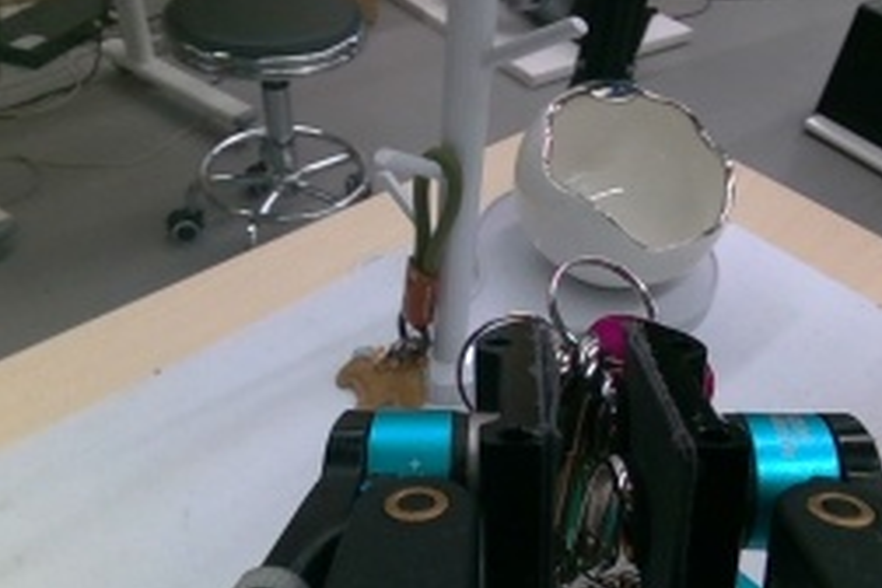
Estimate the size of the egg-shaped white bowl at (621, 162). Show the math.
Actual size: about 13.4 cm
Edges: (521, 158), (729, 204)
Apparent size = sqrt((729 - 521)^2 + (204 - 158)^2) = 213 px
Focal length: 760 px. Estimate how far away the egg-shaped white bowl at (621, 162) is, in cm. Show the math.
Depth = focal length * actual size / apparent size = 760 * 13.4 / 213 = 47.8 cm
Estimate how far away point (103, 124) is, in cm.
173.3
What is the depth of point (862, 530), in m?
0.067
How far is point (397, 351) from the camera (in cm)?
41.2
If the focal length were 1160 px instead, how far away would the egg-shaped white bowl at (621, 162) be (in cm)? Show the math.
Depth = focal length * actual size / apparent size = 1160 * 13.4 / 213 = 73.0 cm
